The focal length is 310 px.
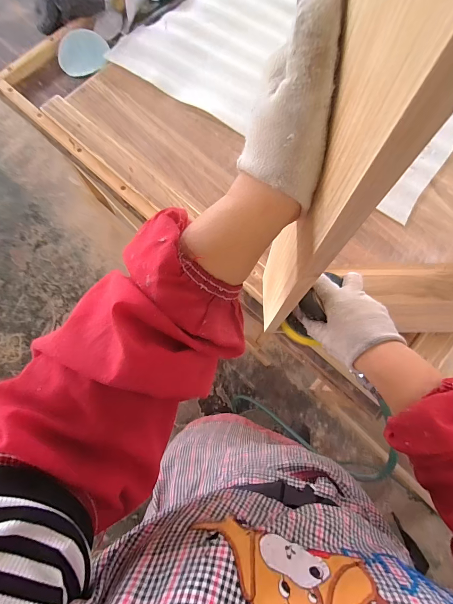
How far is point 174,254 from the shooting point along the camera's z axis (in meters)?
0.185

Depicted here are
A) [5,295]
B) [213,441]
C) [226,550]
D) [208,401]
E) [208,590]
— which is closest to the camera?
[208,590]

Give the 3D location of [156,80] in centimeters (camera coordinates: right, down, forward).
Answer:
(-15.5, -48.6, 67.6)

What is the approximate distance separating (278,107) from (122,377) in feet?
0.560

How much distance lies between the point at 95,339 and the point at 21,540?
4.25 inches

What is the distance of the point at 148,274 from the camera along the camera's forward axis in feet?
0.609

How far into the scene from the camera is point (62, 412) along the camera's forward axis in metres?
0.191

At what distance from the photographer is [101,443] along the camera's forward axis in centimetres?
19.6

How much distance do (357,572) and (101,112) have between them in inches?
32.13

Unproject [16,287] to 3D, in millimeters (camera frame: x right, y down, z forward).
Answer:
(-1002, -70, 1471)

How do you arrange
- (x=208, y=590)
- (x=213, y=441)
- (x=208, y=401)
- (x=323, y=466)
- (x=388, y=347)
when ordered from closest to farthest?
(x=208, y=590)
(x=388, y=347)
(x=323, y=466)
(x=213, y=441)
(x=208, y=401)

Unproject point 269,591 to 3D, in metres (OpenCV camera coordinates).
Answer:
(0.026, 0.171, 0.181)

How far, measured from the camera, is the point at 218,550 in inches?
7.44

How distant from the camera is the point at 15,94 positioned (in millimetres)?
676

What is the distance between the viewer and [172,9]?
0.724m

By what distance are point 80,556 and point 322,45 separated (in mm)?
292

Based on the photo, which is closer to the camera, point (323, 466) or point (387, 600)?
point (387, 600)

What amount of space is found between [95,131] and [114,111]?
7.2 cm

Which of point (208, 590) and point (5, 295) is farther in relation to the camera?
point (5, 295)

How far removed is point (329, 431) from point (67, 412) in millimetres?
1353

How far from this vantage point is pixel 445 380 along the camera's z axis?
0.301 meters

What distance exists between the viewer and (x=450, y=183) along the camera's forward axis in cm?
61.4

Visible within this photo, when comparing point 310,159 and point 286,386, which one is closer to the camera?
point 310,159
